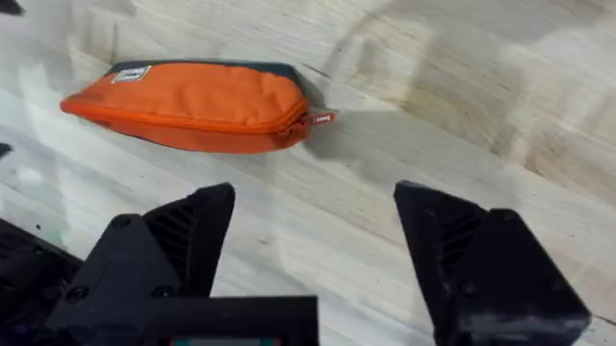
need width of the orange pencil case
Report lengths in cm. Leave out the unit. 8.3
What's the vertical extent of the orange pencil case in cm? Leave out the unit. 9.6
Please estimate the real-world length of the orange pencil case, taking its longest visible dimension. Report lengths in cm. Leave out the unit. 21.8
